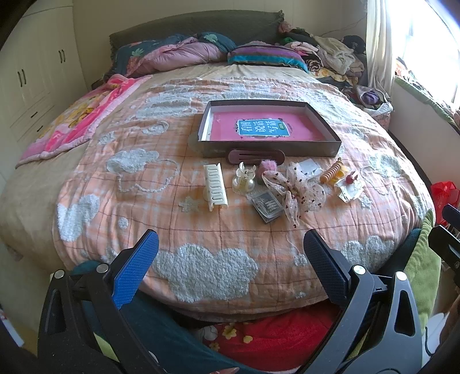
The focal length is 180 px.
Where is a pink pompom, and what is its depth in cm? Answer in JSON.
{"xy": [266, 165], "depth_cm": 29.5}
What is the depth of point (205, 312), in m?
0.256
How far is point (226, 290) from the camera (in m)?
0.220
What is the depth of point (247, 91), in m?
0.633
